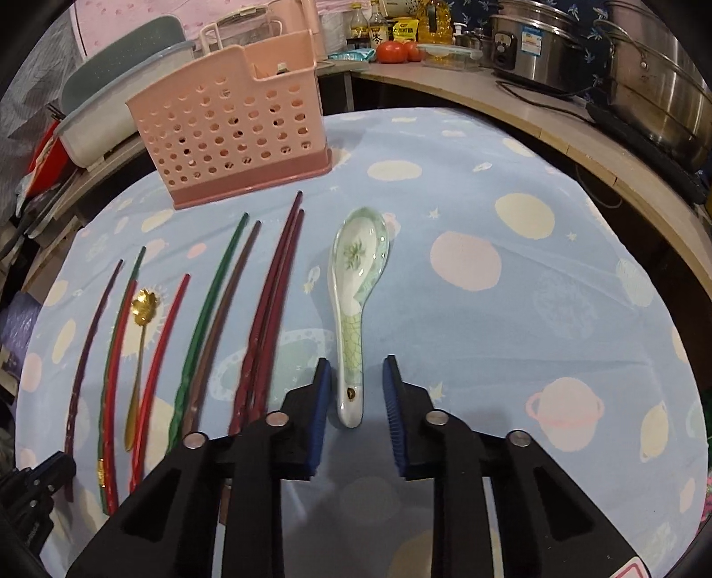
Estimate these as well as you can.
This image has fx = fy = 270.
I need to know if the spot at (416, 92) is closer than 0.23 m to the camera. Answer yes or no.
No
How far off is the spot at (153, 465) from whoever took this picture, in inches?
About 4.0 in
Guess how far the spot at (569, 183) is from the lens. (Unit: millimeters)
About 223 mm
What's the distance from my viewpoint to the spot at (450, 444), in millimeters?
About 65 mm
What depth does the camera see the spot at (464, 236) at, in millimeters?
About 176 mm
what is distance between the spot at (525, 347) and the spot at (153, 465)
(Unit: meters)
About 0.216 m
